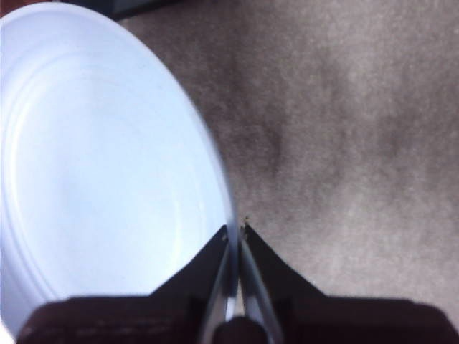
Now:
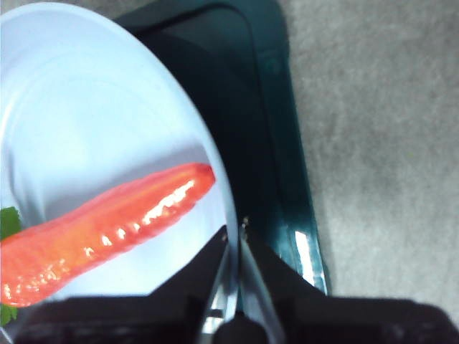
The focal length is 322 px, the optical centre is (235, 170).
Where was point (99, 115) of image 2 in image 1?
out of view
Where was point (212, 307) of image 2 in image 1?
moved
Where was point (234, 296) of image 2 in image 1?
moved
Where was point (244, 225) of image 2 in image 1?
on the gripper
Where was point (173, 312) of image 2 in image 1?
on the gripper
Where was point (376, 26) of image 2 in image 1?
out of view
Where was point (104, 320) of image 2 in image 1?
on the gripper
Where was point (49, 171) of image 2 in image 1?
out of view
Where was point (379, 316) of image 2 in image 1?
on the gripper
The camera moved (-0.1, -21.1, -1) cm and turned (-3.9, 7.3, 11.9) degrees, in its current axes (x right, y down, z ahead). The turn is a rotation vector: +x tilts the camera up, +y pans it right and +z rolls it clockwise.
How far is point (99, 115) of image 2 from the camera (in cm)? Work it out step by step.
Same point in image 1: out of view, so can't triangulate
Estimated depth ~ 16.9 cm
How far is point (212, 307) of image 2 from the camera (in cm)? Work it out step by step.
Same point in image 1: it moved, so can't triangulate
Estimated depth ~ 9.0 cm
